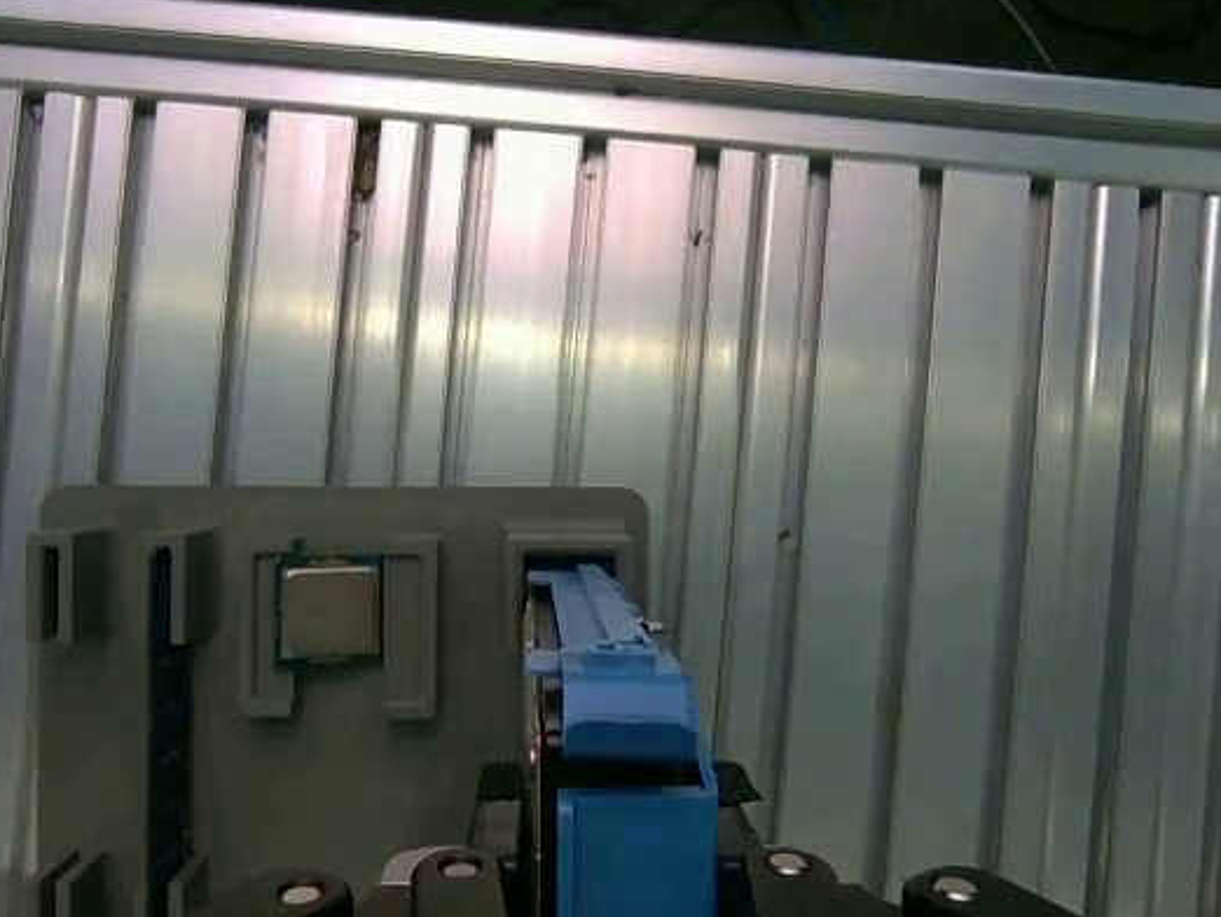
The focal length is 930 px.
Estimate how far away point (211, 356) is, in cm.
32.5
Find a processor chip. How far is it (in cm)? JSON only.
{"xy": [337, 609], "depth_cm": 30.6}
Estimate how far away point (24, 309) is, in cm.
32.5
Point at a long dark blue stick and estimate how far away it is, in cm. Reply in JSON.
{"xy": [167, 714], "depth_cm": 29.7}
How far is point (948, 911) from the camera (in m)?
0.106
